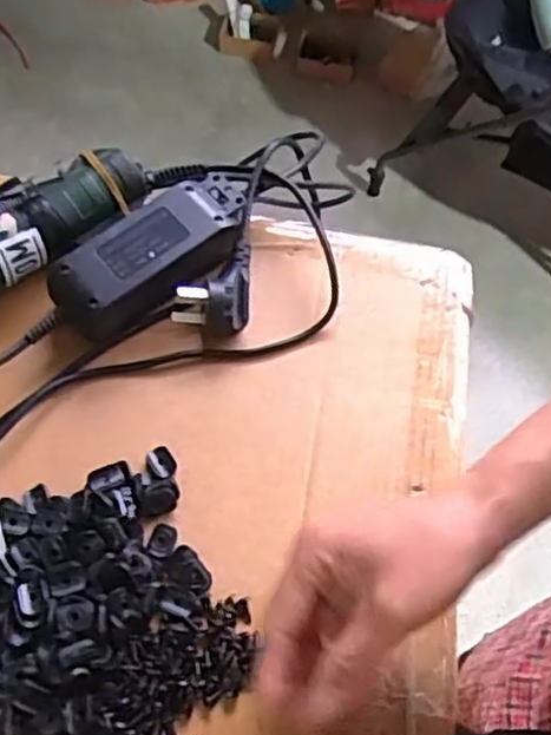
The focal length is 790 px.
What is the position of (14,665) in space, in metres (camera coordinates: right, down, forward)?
(-0.134, 0.153, 0.406)

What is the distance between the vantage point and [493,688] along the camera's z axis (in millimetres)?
616

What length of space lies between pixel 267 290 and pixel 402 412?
122 millimetres

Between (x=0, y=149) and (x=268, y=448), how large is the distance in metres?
1.44

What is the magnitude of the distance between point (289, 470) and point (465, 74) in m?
1.09

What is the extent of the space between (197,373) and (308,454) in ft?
0.29

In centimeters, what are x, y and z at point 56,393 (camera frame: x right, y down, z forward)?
(-13.5, 1.6, 48.3)

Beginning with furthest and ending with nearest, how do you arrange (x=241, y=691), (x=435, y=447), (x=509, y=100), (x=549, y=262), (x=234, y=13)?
(x=234, y=13), (x=549, y=262), (x=509, y=100), (x=435, y=447), (x=241, y=691)

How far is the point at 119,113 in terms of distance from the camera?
173.0 centimetres

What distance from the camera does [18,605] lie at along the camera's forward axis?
418mm

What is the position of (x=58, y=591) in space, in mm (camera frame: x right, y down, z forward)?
(-116, 120, 421)

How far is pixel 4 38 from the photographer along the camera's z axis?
176.9 cm

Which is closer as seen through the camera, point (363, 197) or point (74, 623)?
point (74, 623)

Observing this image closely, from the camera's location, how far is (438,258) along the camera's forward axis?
1.783 ft

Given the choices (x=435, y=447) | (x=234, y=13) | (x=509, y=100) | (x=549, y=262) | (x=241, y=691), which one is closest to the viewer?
(x=241, y=691)

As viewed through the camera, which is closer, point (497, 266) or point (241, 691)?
point (241, 691)

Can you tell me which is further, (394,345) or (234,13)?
(234,13)

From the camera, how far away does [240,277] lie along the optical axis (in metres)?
0.50

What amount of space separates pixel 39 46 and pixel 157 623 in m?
1.60

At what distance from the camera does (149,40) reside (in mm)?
1863

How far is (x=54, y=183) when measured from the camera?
50.4cm

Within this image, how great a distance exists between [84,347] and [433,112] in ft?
4.43

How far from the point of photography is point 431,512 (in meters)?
0.36
